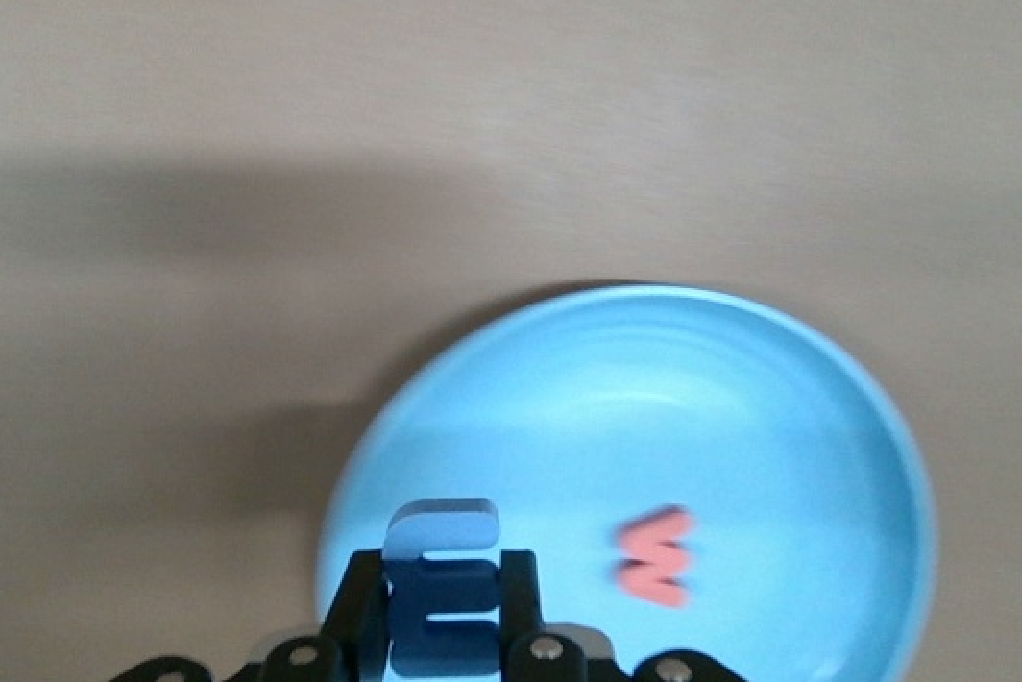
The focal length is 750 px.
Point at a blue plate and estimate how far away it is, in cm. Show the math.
Location: (627, 419)
Endpoints: (379, 415), (934, 555)
Span in the image = √((934 - 379)² + (555 - 415)²) = 572 px
True span ≈ 18.4 cm
Depth = focal length · true span / span in the image = 750 · 18.4 / 572 = 24.1 cm
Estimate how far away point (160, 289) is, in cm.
23.1
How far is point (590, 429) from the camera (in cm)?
24.6
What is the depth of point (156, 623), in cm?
25.1
